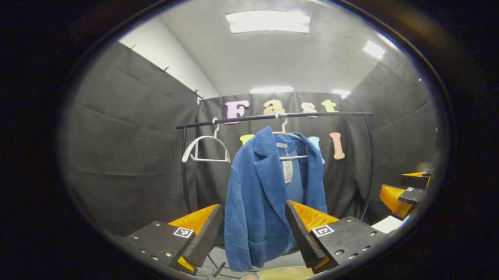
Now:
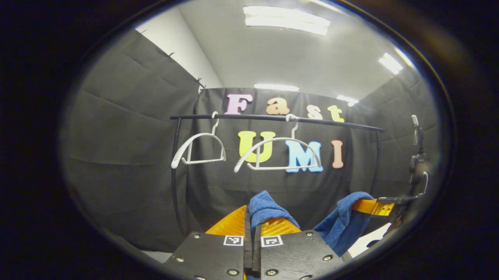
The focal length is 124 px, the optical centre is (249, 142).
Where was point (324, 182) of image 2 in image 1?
[328, 174]
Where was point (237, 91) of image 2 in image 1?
[233, 98]
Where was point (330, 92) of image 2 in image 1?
[322, 88]
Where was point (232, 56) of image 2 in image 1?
[224, 65]
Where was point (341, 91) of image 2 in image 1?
[332, 86]
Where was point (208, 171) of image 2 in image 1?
[216, 176]
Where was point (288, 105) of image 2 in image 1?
[283, 106]
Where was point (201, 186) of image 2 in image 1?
[211, 190]
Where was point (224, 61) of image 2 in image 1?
[217, 71]
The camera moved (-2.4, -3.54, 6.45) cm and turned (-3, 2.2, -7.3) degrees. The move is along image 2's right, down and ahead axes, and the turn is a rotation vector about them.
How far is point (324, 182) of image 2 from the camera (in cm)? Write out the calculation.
Same point in image 1: (328, 174)
Lens distortion: too large to triangulate
Depth by eye ≈ 80.7 cm
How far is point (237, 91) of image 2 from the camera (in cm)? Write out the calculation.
Same point in image 1: (233, 98)
Lens distortion: too large to triangulate
Depth by eye ≈ 130.8 cm
